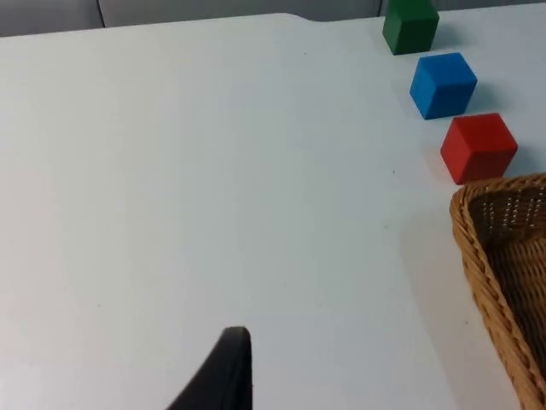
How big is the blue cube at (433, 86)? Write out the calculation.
Physical size ≈ 7.4 cm
Opposite edges: (411, 89), (476, 82)
Size in pixels = sqrt((476 - 411)^2 + (89 - 82)^2) = 65 px
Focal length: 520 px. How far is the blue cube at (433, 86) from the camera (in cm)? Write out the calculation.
Distance from the camera = focal length * physical size / size in pixels = 520 * 7.4 / 65 = 59.2 cm
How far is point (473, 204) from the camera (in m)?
0.46
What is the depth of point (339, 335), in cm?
44.5
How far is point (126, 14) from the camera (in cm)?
74.2
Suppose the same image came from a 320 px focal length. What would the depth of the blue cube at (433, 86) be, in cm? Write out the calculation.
Distance from the camera = focal length * physical size / size in pixels = 320 * 7.4 / 65 = 36.4 cm
